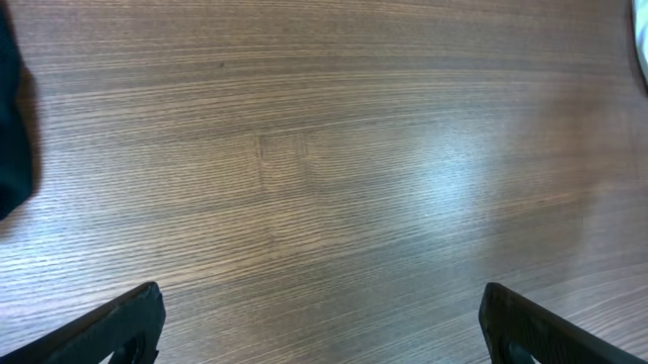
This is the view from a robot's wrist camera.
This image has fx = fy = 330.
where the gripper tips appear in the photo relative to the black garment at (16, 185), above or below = below
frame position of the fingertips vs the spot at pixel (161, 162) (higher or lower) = lower
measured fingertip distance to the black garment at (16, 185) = 0.20 meters
